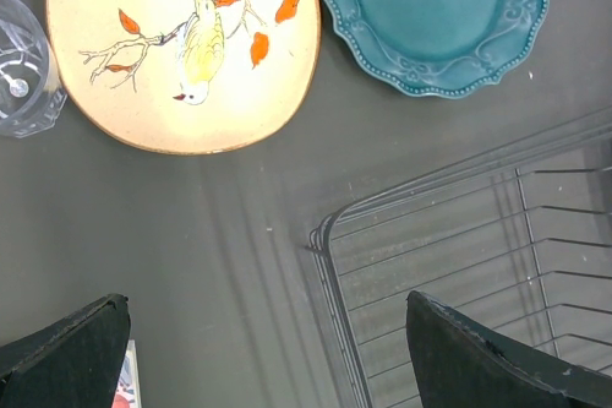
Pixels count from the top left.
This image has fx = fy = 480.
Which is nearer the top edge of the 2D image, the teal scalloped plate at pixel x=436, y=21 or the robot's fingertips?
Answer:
the teal scalloped plate at pixel x=436, y=21
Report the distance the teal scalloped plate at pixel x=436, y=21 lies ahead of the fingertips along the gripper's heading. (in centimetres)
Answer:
32 cm
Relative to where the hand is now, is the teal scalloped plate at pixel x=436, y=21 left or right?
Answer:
right
